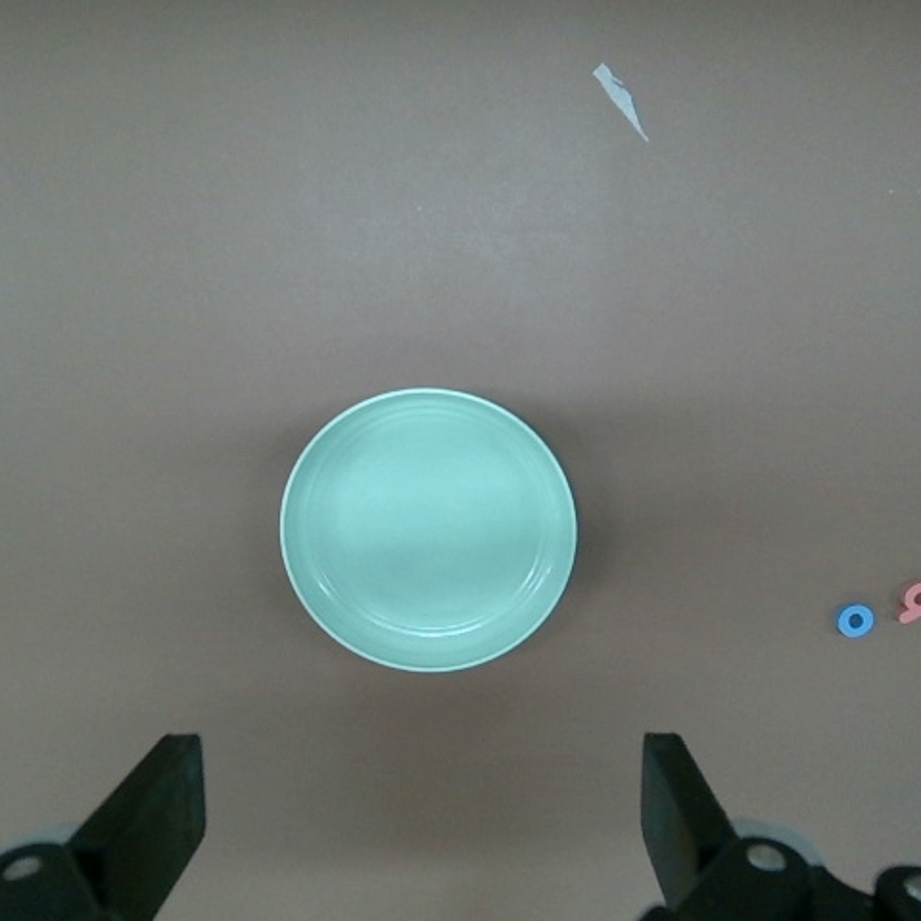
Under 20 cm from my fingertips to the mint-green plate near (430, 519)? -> no
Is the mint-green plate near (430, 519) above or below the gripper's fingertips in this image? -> above
